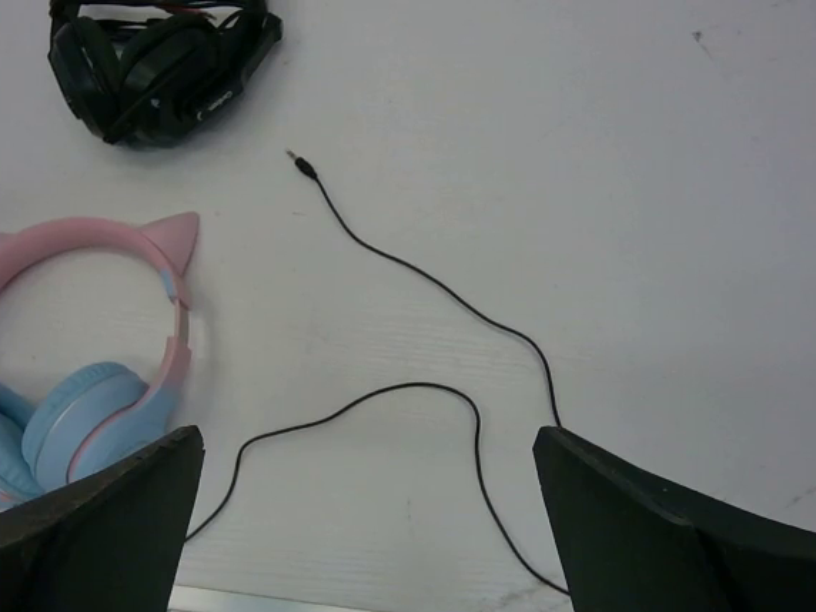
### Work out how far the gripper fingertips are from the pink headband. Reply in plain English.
Looks like 33.0 centimeters.

